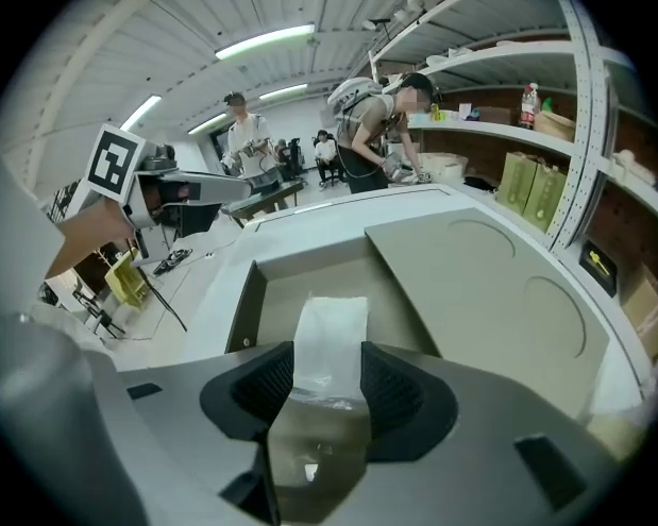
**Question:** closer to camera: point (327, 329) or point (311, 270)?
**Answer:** point (327, 329)

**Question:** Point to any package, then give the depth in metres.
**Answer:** (331, 327), 0.138 meters

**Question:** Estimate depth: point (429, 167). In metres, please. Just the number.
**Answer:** 1.124

